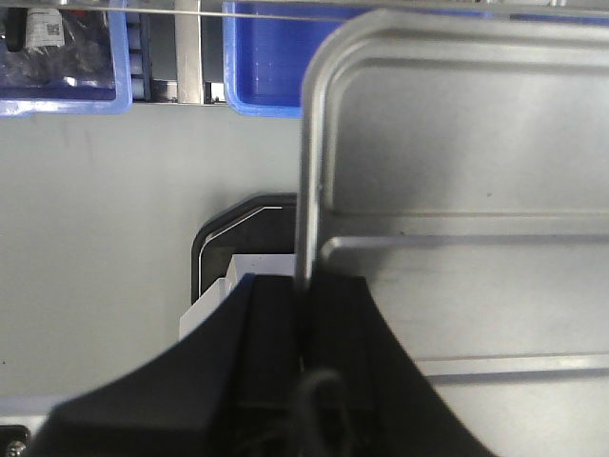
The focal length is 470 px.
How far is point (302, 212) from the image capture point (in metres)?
0.120

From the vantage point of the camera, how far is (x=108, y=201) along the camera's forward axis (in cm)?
93.3

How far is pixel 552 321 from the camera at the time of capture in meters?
0.150

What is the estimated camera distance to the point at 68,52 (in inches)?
26.16

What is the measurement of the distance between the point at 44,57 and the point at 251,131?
0.412 meters

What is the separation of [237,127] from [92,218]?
0.345 metres

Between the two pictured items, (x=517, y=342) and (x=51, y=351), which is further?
(x=51, y=351)

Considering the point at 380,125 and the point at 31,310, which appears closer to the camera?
the point at 380,125

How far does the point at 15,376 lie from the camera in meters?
1.049

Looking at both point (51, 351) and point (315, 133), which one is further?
point (51, 351)

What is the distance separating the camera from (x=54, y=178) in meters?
0.942

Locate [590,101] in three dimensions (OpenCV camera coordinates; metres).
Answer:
(0.079, -0.028, 0.127)

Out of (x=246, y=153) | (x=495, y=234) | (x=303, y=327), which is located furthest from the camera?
(x=246, y=153)

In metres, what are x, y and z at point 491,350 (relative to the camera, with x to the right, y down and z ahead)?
(0.062, 0.045, 0.149)

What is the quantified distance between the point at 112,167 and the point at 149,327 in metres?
0.370

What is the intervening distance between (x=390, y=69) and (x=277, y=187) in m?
0.936

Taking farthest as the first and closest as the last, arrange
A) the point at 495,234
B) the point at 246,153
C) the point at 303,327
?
1. the point at 246,153
2. the point at 495,234
3. the point at 303,327

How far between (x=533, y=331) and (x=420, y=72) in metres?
0.091

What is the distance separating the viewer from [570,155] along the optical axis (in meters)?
0.131

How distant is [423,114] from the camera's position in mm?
119

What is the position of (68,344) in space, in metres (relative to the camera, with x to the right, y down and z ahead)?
(-0.492, 0.300, 1.039)

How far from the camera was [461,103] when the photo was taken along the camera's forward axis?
0.120 meters

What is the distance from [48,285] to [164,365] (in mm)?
1038
